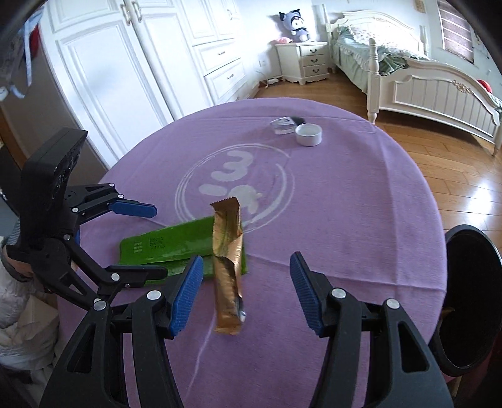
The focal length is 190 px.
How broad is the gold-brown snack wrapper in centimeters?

About 2.2 centimetres across.

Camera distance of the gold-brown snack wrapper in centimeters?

About 16.4 centimetres from the camera.

